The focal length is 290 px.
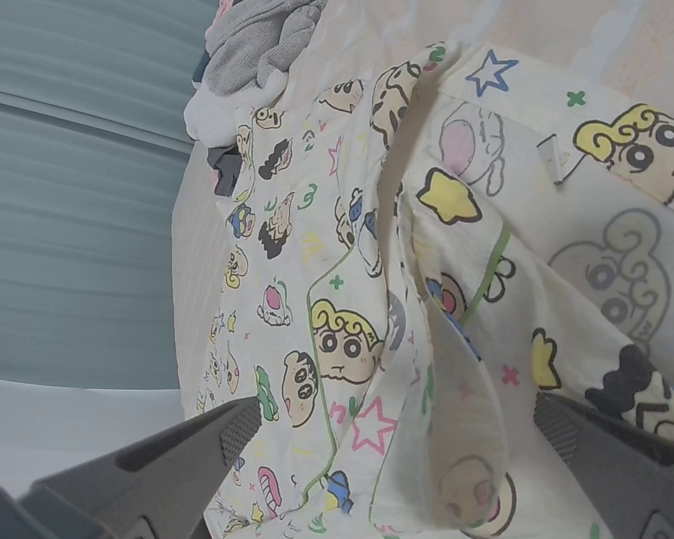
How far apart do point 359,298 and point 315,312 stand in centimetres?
2.7

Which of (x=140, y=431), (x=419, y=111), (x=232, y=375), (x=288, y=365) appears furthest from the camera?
(x=140, y=431)

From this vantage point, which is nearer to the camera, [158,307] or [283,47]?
[283,47]

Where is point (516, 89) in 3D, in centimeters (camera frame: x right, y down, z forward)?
(7.2, -7.5, 9.5)

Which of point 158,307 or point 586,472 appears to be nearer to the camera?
point 586,472

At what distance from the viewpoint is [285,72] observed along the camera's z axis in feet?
1.070

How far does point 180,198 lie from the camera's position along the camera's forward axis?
109.3 cm

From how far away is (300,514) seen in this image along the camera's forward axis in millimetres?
177

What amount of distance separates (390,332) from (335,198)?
97 mm

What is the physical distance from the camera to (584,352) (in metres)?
0.065

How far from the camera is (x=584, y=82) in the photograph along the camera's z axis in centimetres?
7.4

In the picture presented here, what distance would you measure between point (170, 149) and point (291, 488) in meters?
1.439

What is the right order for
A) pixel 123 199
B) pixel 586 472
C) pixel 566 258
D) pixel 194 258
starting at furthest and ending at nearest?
pixel 123 199
pixel 194 258
pixel 566 258
pixel 586 472

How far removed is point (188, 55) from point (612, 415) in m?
1.511

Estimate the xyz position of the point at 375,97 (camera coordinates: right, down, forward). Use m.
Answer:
(0.017, -0.088, 0.136)

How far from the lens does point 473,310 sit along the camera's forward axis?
10.5 cm

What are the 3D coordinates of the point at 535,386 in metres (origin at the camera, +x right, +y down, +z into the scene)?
(0.067, 0.042, 0.085)

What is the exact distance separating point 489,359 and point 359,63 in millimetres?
232

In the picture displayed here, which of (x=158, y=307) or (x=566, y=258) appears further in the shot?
(x=158, y=307)

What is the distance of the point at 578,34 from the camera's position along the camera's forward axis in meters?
0.075

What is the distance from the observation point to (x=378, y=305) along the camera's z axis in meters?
0.147

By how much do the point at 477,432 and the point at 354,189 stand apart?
0.432 feet

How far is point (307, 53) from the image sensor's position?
29.9 cm
